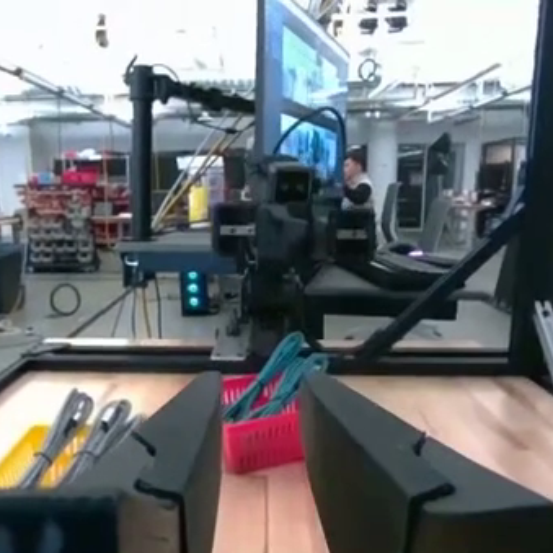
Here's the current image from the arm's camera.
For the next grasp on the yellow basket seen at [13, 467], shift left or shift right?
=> left
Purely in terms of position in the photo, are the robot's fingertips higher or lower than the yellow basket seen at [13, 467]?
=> higher
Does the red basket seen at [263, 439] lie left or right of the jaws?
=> right
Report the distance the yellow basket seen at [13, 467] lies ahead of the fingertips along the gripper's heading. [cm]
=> 27.1 centimetres
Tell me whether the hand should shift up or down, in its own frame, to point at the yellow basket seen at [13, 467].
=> down
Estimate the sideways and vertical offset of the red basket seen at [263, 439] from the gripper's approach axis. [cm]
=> right: 4.0 centimetres, then down: 25.7 centimetres
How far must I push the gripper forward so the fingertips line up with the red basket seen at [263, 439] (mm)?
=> 353 millimetres
